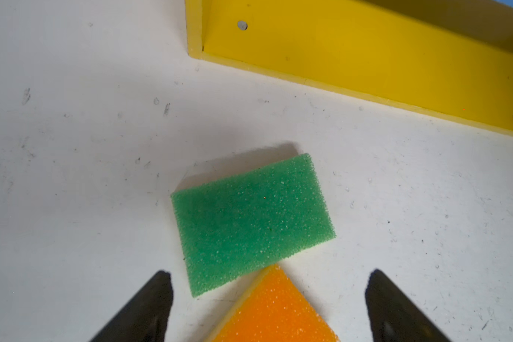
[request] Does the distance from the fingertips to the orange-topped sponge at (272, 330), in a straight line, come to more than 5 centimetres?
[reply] Yes.
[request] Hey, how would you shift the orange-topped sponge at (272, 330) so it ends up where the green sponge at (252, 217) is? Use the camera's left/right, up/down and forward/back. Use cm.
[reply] 1.5 centimetres left, 6.9 centimetres up and 1.5 centimetres forward.
